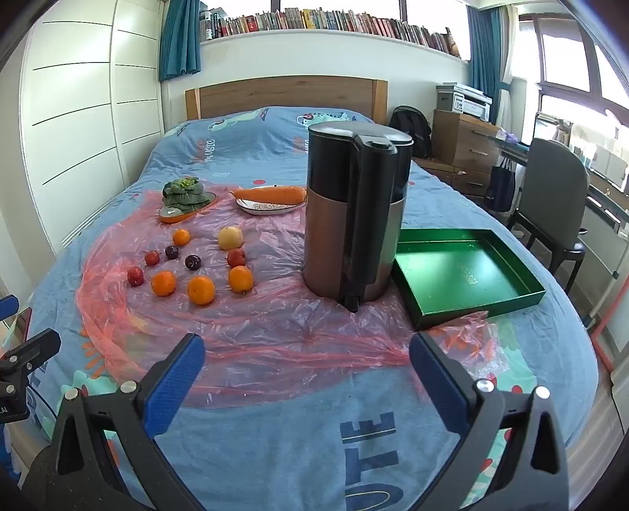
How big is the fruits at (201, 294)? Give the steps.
True size ≈ 4.6 cm
Edges: (201, 275), (201, 306)
Apparent size = 306 - 275 = 31 px
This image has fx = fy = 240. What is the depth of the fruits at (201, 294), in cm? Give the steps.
Distance from the camera = focal length · true size / apparent size = 240 · 4.6 / 31 = 35.6 cm
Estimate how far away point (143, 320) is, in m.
0.30
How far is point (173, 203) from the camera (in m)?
0.55
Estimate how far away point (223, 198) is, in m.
0.61
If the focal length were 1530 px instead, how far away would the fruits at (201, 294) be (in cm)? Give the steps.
Distance from the camera = focal length · true size / apparent size = 1530 · 4.6 / 31 = 227.0 cm
